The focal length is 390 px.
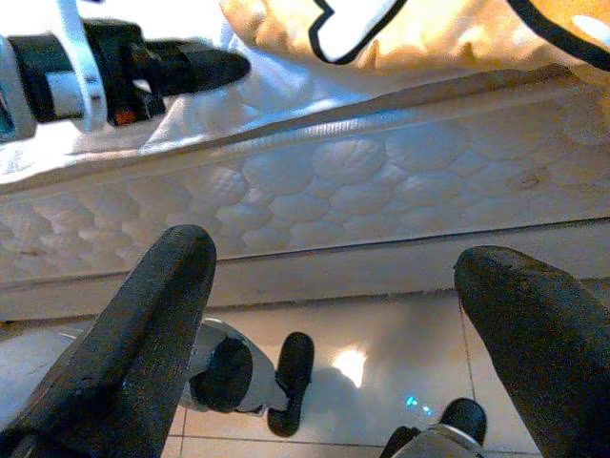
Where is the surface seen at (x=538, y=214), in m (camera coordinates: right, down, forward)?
(0.253, -0.013, 0.419)

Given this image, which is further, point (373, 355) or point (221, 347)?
point (373, 355)

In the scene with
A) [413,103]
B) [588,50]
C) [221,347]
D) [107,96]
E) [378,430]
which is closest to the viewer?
[588,50]

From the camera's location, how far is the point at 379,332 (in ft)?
2.259

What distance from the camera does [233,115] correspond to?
31.1 centimetres

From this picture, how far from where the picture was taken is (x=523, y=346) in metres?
0.076

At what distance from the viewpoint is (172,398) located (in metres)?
0.075

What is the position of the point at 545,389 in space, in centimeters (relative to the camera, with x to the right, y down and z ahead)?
(4.4, 3.0, 7.0)

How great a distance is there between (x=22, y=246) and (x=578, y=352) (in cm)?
63.1

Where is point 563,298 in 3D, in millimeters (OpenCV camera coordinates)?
(47, 13, 70)

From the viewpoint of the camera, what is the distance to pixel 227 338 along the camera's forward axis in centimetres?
41.1

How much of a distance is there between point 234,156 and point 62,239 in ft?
1.014

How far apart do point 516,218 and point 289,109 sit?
0.290 m

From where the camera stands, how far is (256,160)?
35.2 centimetres

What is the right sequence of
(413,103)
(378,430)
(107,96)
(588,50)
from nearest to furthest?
1. (588,50)
2. (107,96)
3. (413,103)
4. (378,430)

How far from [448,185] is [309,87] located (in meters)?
0.174

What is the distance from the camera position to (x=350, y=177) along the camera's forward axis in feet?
1.205

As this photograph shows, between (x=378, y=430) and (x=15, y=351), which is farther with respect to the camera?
(x=378, y=430)

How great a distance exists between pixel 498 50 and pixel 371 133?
13.2 cm

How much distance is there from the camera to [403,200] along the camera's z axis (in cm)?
40.1

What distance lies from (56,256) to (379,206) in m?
0.462

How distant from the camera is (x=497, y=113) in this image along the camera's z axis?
0.285 m

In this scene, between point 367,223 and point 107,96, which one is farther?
point 367,223
